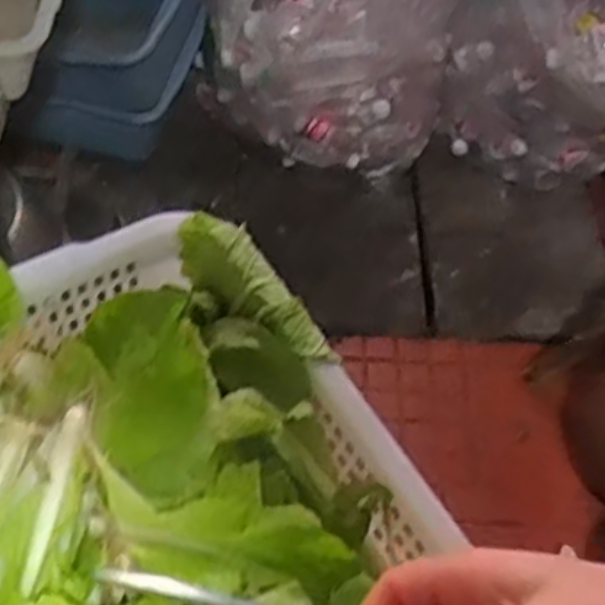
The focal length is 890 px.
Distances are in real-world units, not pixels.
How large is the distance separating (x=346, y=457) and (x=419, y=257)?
4.503ft

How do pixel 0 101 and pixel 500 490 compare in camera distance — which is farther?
pixel 500 490

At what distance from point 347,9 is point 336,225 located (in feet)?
1.589

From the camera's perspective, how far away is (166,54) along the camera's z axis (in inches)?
64.65

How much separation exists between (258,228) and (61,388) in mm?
1463

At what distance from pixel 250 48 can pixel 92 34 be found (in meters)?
0.284

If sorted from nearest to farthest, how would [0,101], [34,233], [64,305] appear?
[64,305], [0,101], [34,233]

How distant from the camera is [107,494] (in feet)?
1.592

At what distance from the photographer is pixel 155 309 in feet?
1.784

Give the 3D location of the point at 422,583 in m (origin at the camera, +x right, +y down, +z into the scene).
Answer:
(0.047, 0.111, 0.354)

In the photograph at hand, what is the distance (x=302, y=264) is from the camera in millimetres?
1967

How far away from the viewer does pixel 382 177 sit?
1927mm

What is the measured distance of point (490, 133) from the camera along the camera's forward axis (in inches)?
76.56

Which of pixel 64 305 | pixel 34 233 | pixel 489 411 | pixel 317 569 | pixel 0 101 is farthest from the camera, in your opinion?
pixel 489 411

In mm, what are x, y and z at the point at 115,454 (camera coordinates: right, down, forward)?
(-110, 89, 518)

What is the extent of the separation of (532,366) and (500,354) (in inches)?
4.45

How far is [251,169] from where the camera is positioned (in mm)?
1912

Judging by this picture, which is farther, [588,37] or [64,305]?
[588,37]

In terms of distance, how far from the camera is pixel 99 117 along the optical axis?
1616 millimetres

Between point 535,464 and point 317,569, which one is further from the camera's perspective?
point 535,464

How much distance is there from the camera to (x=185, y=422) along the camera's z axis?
50.6 centimetres

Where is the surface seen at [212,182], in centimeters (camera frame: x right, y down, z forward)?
(-19.3, -25.4, 189.8)

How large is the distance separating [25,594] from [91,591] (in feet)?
0.112
